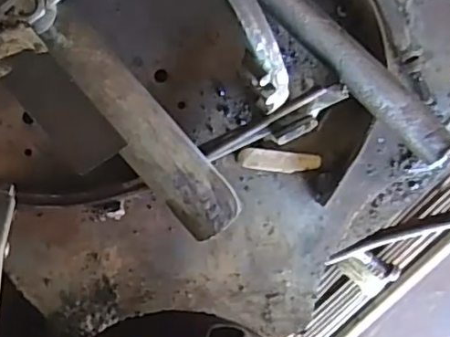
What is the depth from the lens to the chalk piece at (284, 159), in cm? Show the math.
Opposite edges: (237, 156), (320, 166)
Real size across the view ≈ 4.9 cm
Apparent size = √((320 − 237)² + (166 − 156)²) = 84 px
Focal length ≈ 590 px
Distance from the camera = focal length × real size ÷ apparent size = 590 × 4.9 ÷ 84 = 34.4 cm
